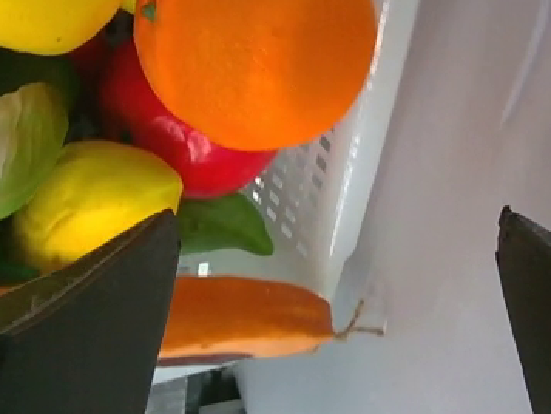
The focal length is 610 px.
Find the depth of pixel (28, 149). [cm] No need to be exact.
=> about 18 centimeters
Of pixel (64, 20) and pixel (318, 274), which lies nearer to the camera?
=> pixel (64, 20)
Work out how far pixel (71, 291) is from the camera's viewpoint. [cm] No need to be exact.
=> about 10 centimeters
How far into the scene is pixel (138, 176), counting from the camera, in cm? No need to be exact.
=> about 21 centimeters
